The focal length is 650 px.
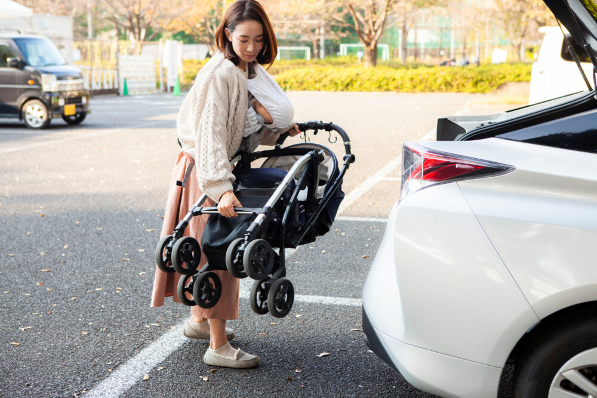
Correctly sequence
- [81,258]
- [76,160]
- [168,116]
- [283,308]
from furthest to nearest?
[168,116] > [76,160] > [81,258] > [283,308]

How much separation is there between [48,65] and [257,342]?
1255 cm

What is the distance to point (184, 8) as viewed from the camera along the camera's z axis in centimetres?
4109

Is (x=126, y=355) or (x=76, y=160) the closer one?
(x=126, y=355)

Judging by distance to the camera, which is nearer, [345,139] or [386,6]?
[345,139]

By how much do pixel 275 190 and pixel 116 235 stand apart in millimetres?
3275

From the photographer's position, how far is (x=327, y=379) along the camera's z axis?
3.06 metres

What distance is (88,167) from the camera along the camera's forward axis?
30.1 feet

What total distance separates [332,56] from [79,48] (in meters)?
34.4

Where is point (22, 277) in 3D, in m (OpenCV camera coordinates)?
(-1.93, 0.55, 4.55)

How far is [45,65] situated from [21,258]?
1035 centimetres

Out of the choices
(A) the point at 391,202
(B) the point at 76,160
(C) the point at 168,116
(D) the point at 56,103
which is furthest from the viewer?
(C) the point at 168,116

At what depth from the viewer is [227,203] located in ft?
8.72

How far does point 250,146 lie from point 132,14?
35.4 metres

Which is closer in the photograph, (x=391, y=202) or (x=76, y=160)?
(x=391, y=202)

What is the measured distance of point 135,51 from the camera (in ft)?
95.6

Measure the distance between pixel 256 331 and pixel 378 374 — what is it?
2.72ft

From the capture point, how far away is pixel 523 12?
33.9 meters

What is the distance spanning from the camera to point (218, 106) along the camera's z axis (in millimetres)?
2719

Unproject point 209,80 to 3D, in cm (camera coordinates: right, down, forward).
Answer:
(-37, -50, 274)

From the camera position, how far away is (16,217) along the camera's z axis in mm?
6301

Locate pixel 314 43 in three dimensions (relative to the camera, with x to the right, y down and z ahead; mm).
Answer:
(1343, -12701, 53156)

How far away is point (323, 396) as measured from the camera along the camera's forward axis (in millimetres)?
2902
